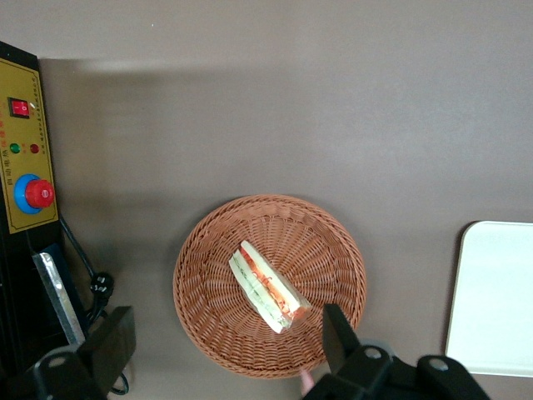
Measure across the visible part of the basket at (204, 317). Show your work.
Actual span ~ 29.1 cm
Opposite edges: (201, 349), (335, 219)
Span in the image = sqrt((335 - 201)**2 + (349 - 219)**2) = 187 px
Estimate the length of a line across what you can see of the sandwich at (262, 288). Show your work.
Actual span ~ 5.9 cm
Opposite edges: (249, 302), (279, 273)
Span in the image = sqrt((279 - 249)**2 + (302 - 273)**2) = 42 px
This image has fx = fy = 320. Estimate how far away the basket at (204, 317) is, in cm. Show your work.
Depth = focal length * actual span / span in the image = 320 * 29.1 / 187 = 49.8 cm
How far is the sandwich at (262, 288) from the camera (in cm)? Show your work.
Depth = focal length * actual span / span in the image = 320 * 5.9 / 42 = 45.0 cm
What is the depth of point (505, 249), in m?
0.519
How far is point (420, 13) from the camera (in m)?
0.475
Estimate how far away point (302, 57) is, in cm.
48.9
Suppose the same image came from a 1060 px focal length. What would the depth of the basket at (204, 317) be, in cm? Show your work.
Depth = focal length * actual span / span in the image = 1060 * 29.1 / 187 = 165.0 cm
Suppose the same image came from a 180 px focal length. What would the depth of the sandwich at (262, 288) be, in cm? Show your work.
Depth = focal length * actual span / span in the image = 180 * 5.9 / 42 = 25.3 cm
